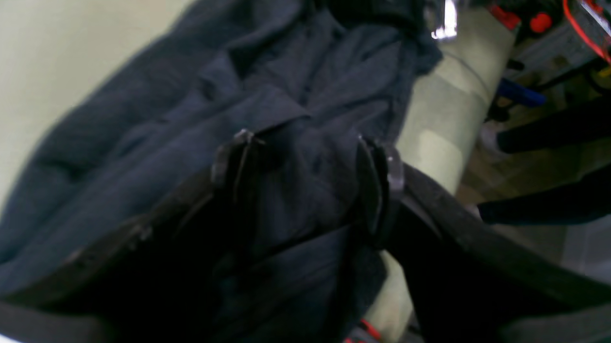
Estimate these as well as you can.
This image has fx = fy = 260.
depth from camera for the surface at <454, 61>
Measure in metres.
~0.238 metres

Compute the depth of the surface at <51, 73> in camera coordinates. Measure in metres.
~0.151 metres

The surface at <380, 315> and the surface at <439, 166>: how much farther off is the second one? Measure in metres.
~0.044 metres

